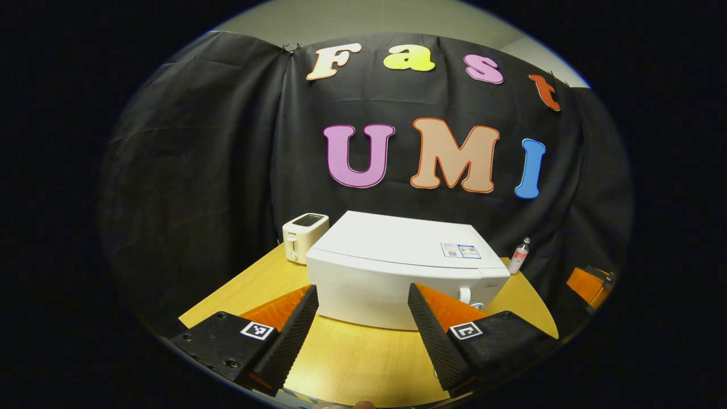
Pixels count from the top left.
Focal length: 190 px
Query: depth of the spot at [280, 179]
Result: 817 millimeters
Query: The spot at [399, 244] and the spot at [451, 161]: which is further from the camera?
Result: the spot at [451, 161]
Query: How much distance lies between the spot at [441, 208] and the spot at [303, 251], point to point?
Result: 542 millimeters
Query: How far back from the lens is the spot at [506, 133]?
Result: 489 millimeters
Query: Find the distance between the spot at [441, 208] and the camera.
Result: 650 millimeters
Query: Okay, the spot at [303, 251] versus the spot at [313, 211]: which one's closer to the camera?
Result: the spot at [303, 251]
